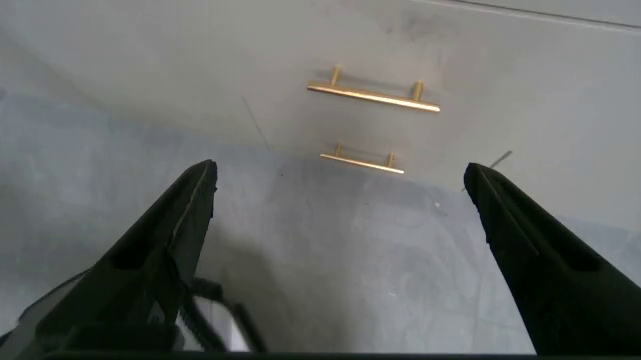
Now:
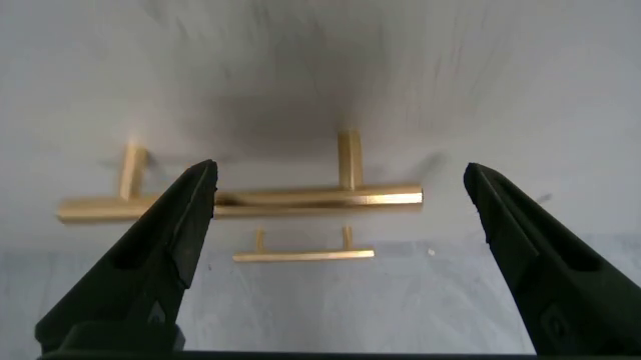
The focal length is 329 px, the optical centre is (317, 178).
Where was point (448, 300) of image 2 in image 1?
[439, 238]
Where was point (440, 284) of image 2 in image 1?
[436, 226]
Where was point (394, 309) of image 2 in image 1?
[400, 234]
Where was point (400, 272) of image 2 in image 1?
[411, 212]
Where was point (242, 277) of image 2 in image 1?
[304, 187]
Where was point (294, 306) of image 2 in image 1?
[334, 214]
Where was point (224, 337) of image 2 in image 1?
[282, 221]
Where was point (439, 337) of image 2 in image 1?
[425, 259]
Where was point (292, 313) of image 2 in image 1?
[332, 218]
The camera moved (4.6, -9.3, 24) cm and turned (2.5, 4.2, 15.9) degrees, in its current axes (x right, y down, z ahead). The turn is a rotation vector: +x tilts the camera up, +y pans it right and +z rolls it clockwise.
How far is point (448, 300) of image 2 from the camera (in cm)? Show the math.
Match in image 1: (439, 238)
Lens distortion: small
With the camera's turn undone = (439, 238) rotated by (-2.5, -4.2, -15.9) degrees = (427, 219)
Parallax in y = 219 - 300 = -81 px
Pixels from centre = 219 - 178 = 41 px
Depth = (focal length * move down - pixels from centre * move ahead) / parallax = (329 * (-9.3) - 41 * 24) / (-81) = (-3059.7 - 984) / (-81) = -4043.7 / (-81) = 49.9 cm
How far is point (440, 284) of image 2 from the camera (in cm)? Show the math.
Match in image 1: (436, 226)
Lens distortion: small
With the camera's turn undone = (436, 226) rotated by (-2.5, -4.2, -15.9) degrees = (420, 209)
Parallax in y = 209 - 284 = -75 px
Pixels from centre = 209 - 178 = 31 px
Depth = (focal length * move down - pixels from centre * move ahead) / parallax = (329 * (-9.3) - 31 * 24) / (-75) = (-3059.7 - 744) / (-75) = -3803.7 / (-75) = 50.7 cm
